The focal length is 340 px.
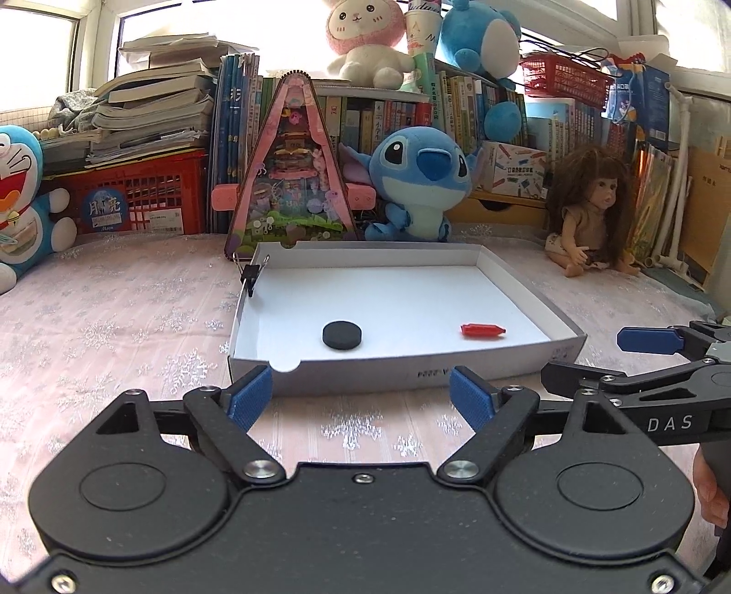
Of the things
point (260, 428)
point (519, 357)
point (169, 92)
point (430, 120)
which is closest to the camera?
point (260, 428)

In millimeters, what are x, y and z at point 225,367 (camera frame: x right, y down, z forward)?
(-109, 62, 249)

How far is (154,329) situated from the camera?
0.910 feet

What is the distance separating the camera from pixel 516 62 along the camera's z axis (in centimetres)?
55.9

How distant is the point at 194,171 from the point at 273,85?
18.3cm

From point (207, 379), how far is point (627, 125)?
0.932m

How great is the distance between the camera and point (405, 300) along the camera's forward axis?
1.212ft

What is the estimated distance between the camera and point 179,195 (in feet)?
1.533

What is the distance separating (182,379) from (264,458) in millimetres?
206

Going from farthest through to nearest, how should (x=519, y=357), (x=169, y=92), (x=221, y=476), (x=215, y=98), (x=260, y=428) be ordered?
(x=215, y=98)
(x=169, y=92)
(x=519, y=357)
(x=260, y=428)
(x=221, y=476)

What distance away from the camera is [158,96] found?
1.262 feet

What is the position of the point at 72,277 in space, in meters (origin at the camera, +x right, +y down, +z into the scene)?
(-0.402, -0.016, 0.343)

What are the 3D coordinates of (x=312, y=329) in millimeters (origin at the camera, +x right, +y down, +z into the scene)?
(-47, 37, 306)

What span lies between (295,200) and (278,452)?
334 millimetres

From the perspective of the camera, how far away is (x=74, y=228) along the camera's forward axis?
404 mm

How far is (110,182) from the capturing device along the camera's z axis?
0.428 m

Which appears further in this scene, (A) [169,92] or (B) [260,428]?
(A) [169,92]

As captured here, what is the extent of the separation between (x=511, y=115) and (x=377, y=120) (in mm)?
248

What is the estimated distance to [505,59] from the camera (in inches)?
20.87

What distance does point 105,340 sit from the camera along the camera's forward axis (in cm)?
25.0

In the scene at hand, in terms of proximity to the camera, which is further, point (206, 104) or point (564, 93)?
point (564, 93)

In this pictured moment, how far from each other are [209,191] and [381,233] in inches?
11.27

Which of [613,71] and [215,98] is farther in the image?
[613,71]
